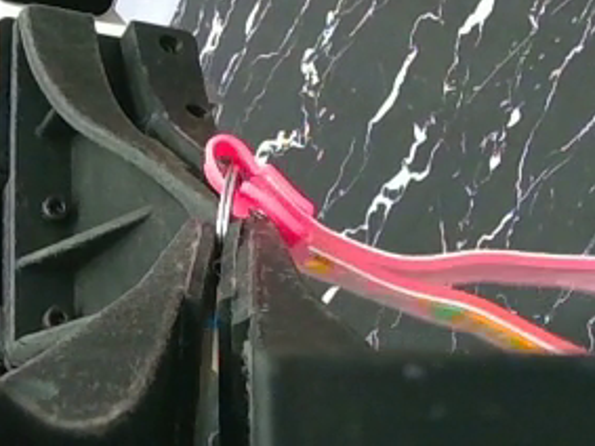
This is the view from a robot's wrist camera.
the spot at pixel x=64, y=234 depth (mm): 212
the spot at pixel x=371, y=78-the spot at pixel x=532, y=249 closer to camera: spot at pixel x=532, y=249
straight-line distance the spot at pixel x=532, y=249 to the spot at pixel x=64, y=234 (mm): 218
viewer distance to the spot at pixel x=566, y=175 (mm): 354
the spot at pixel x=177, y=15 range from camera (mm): 739
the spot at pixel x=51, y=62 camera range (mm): 212
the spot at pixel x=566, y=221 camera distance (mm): 349
